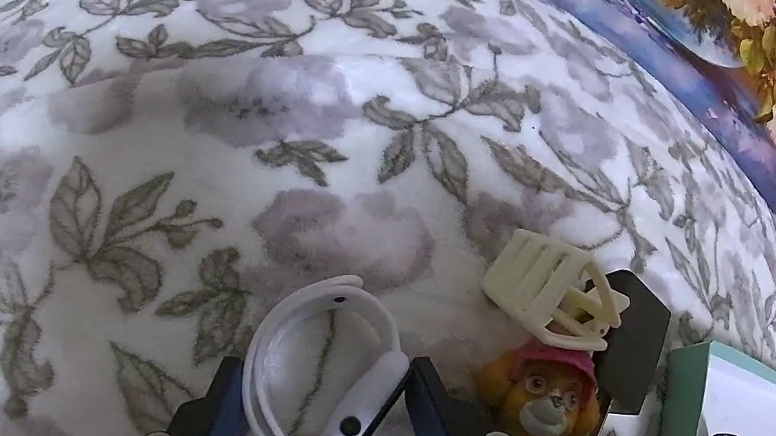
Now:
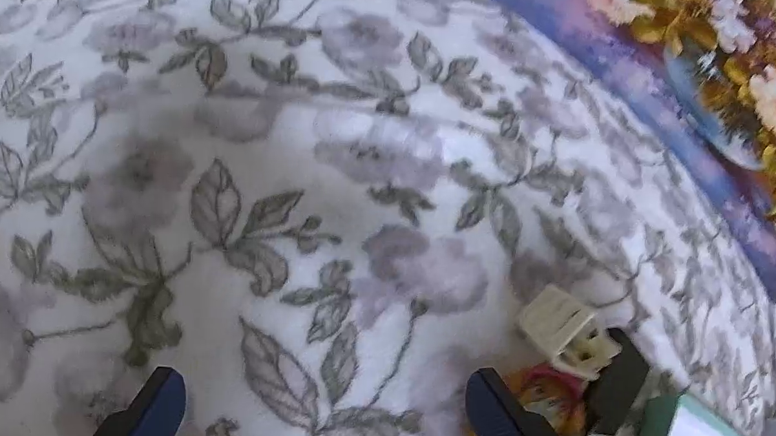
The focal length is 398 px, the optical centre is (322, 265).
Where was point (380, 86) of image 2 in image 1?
[266, 34]
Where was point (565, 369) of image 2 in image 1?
[561, 342]
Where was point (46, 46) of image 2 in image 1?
out of view
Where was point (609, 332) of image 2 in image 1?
[609, 280]
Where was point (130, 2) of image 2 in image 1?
[5, 19]
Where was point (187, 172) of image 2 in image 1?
[47, 180]
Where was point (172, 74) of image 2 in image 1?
[37, 78]
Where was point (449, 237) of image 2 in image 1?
[370, 193]
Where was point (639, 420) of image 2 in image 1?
[662, 381]
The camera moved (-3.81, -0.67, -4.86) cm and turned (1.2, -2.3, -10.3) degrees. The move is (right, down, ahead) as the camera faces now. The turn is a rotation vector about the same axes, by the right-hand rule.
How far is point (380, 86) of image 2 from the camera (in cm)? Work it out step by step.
In image 1: (266, 34)
Lens distortion: too large to triangulate
Depth by eye ≈ 23.5 cm
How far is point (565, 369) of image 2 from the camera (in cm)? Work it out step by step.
In image 1: (561, 342)
Lens distortion: too large to triangulate
Depth by eye ≈ 15.3 cm
